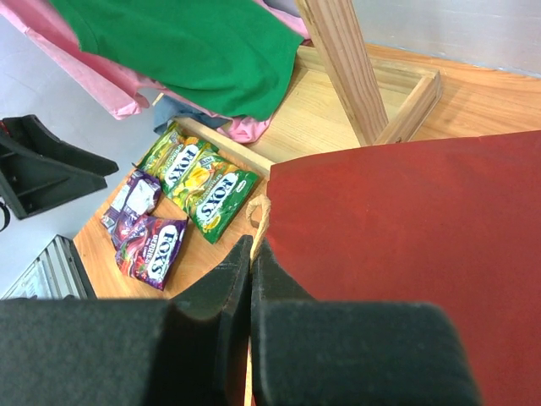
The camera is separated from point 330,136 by 0.54 m.
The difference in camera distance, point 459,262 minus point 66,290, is -0.41 m.
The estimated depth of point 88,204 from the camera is 0.85 m.
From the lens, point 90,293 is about 0.67 m away.
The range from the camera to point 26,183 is 0.32 m.
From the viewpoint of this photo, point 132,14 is 0.52 m away.
